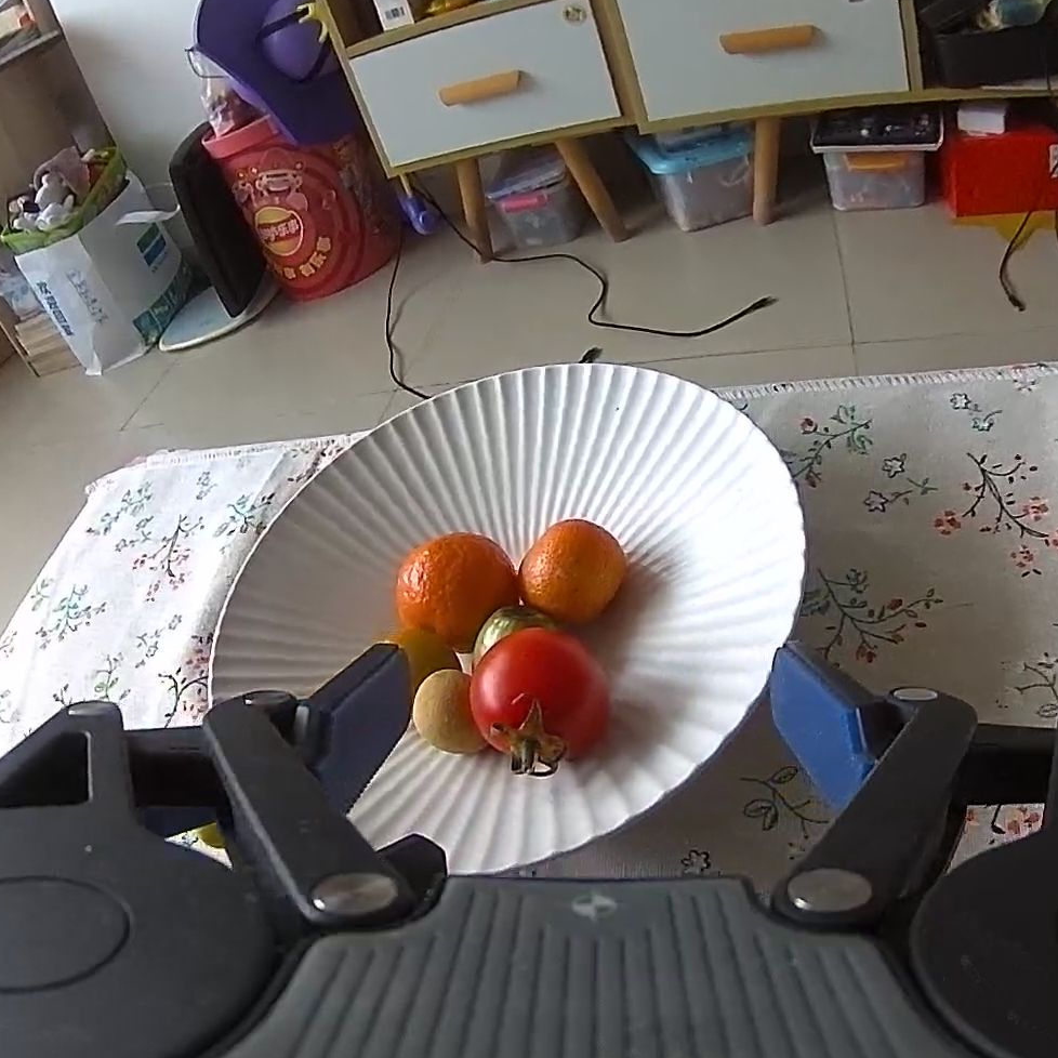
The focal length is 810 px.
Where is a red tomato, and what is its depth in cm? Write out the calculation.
Position in the image: (540, 693)
Edges: (498, 643), (582, 754)
Span in pixels = sqrt((582 - 498)^2 + (754 - 643)^2) = 139 px
Real span: about 3.8 cm
Depth = focal length * real span / span in pixels = 810 * 3.8 / 139 = 22.1 cm
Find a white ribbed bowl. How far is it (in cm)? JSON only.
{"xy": [642, 454], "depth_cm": 29.7}
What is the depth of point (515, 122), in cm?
104.1
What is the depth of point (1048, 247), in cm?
91.2
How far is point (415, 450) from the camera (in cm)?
32.7
